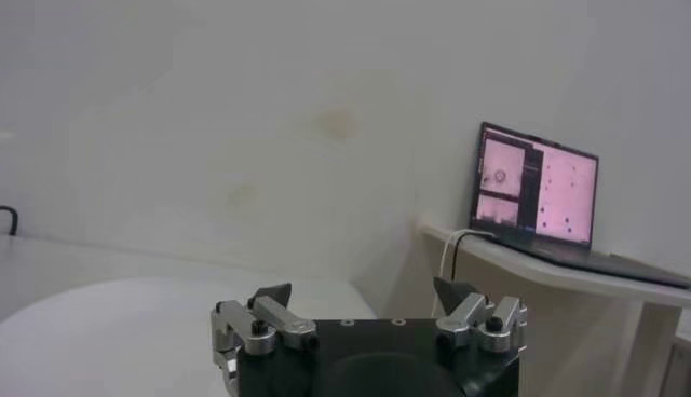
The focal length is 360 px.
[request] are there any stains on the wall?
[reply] yes, a few faint brownish ones
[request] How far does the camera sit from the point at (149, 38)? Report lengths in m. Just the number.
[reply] 0.643
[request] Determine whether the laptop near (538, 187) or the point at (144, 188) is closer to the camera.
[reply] point at (144, 188)
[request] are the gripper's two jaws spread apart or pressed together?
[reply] spread apart
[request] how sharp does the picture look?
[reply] it's a bit soft and grainy, without much fine detail.
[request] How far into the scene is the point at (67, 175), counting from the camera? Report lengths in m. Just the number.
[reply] 0.628
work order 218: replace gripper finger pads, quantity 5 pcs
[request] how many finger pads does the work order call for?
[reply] the work order calls for 5 pcs.
